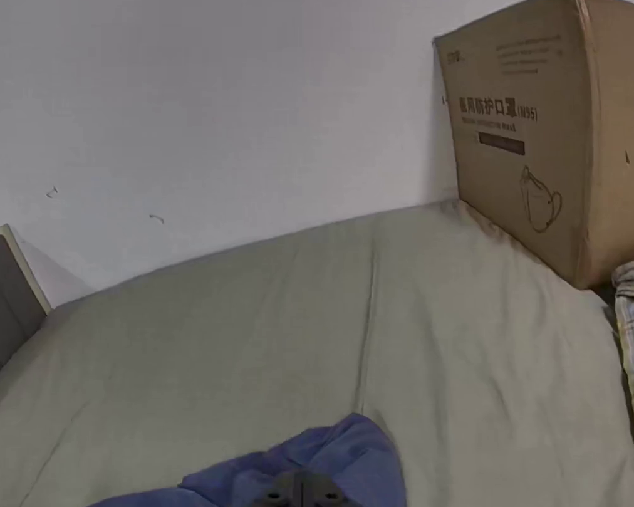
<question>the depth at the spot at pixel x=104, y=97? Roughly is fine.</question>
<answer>91 cm.</answer>
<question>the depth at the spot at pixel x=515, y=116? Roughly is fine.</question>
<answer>64 cm.</answer>
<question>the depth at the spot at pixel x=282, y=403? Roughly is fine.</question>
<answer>43 cm.</answer>
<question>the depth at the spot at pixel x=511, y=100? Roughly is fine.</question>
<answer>64 cm.</answer>
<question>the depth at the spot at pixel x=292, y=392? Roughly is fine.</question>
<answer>45 cm.</answer>
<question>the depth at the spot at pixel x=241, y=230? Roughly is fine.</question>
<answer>110 cm.</answer>
